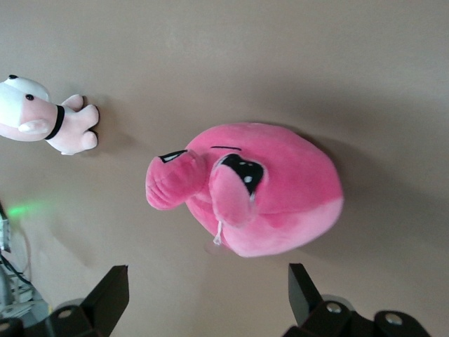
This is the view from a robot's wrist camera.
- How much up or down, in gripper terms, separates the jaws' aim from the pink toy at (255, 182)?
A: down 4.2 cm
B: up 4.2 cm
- B
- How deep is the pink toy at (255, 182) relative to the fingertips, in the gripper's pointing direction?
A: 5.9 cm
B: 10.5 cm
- A
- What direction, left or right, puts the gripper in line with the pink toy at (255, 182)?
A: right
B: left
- A
